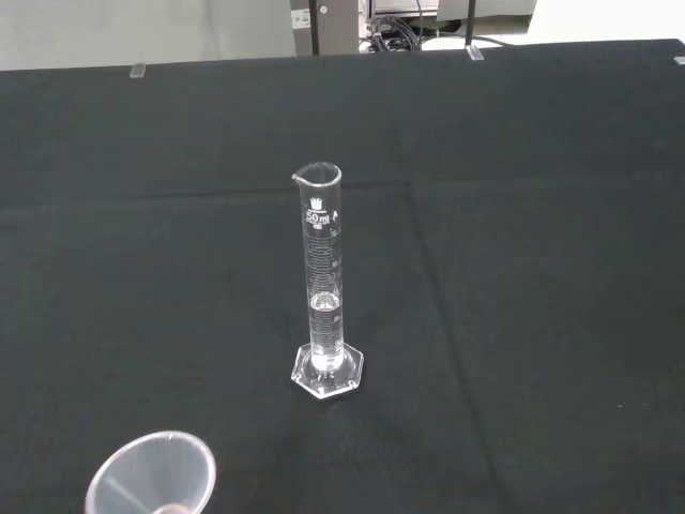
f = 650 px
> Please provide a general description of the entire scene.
A clear graduated cylinder with a hexagonal base stands on a surface covered by a dark cloth, and it is partly filled with a clear liquid. A translucent, round-rimmed object is partly visible at the lower left. Cables and other equipment can be seen beyond the far edge of the cloth.
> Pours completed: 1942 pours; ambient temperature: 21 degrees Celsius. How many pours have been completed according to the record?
According to the record, 1942 pours have been completed.
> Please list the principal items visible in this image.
The image shows a clear graduated cylinder containing liquid, a translucent cup-like object, a dark cloth, and some cables in the background.
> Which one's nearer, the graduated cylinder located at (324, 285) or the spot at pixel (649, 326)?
the graduated cylinder located at (324, 285)
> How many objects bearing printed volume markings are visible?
One object.
